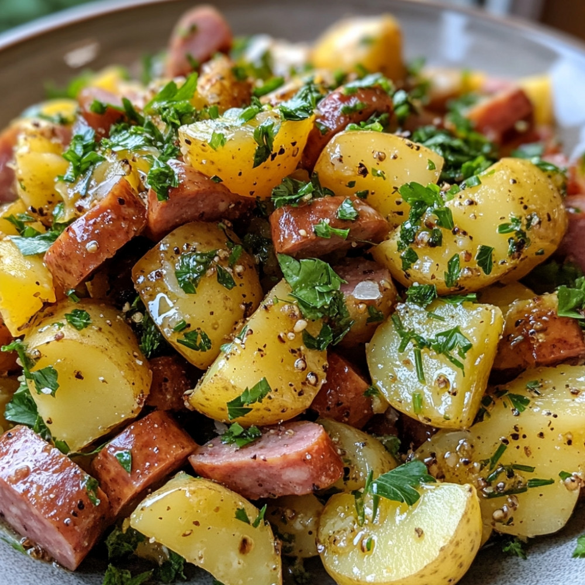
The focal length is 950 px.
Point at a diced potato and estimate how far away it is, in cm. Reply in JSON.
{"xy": [481, 235], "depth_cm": 22.9}
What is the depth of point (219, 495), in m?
0.214
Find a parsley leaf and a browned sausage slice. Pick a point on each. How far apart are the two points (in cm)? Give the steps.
Parsley leaf: pixel (248, 399), depth ≈ 21.6 cm
Browned sausage slice: pixel (273, 461), depth ≈ 21.1 cm
Offset across the image ≈ 1.5 cm
Depth offset = 21.6 − 21.1 = 0.5 cm
Straight-line distance = √(offset across the image² + depth offset²) = √(1.5² + 0.5²) = 1.6 cm
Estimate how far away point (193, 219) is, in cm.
23.5
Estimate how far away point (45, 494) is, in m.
0.210
